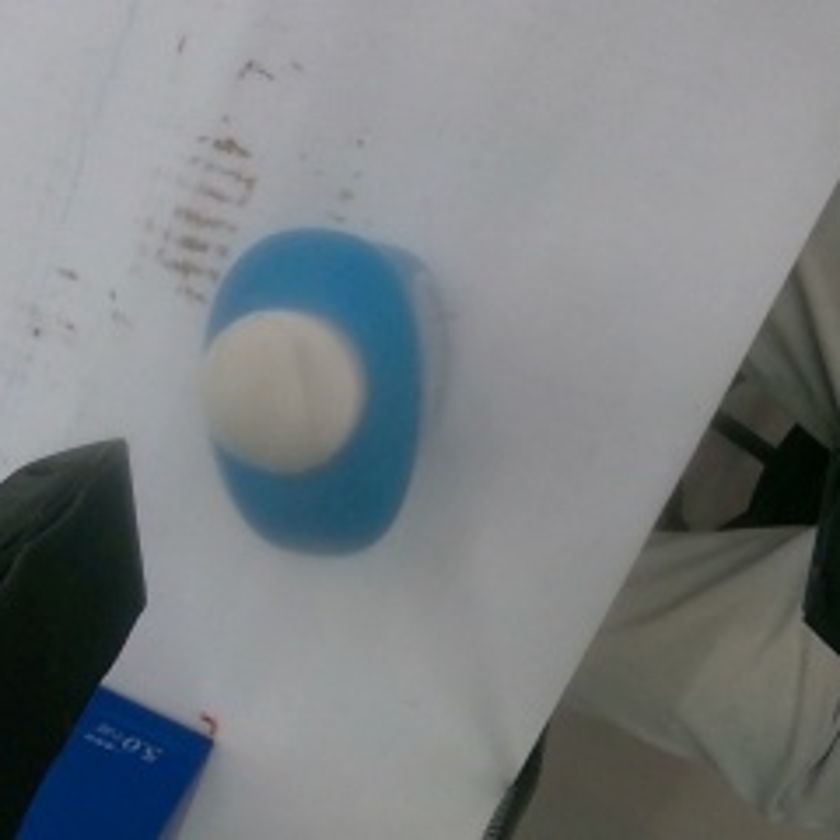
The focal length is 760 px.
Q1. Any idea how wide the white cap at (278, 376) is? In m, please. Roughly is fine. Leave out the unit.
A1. 0.03

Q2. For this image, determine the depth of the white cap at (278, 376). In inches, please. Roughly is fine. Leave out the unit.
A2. 6

